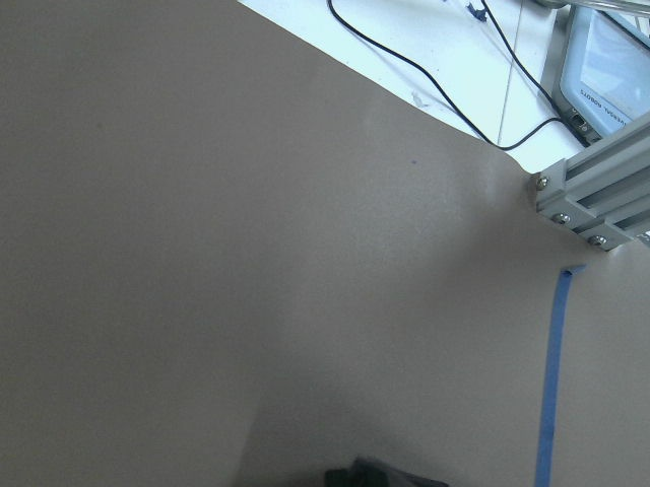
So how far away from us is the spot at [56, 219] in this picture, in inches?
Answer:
The estimated depth of the spot at [56, 219] from the camera is 7.9 in.
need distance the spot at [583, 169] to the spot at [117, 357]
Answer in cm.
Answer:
The spot at [583, 169] and the spot at [117, 357] are 27.9 cm apart.
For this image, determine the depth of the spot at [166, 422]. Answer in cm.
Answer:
The depth of the spot at [166, 422] is 19.1 cm.
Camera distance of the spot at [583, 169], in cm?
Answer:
From the viewpoint of this photo, the spot at [583, 169] is 29.1 cm away.
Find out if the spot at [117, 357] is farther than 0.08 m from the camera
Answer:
yes
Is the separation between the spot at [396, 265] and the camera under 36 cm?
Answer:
yes
